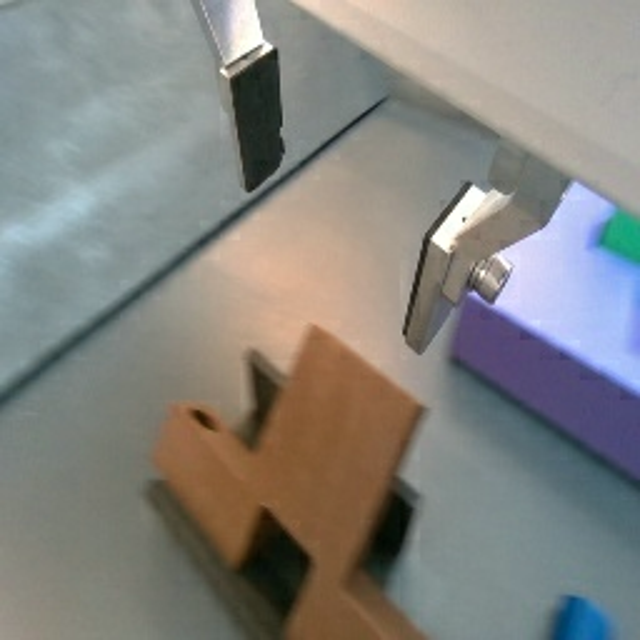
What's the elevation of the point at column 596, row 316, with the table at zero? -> 5.3 cm
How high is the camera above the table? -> 23.3 cm
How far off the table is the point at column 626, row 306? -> 5.3 cm
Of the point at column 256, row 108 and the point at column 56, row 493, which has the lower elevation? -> The point at column 56, row 493
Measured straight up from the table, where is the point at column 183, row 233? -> 1.5 cm
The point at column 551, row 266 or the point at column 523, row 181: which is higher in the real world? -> The point at column 523, row 181
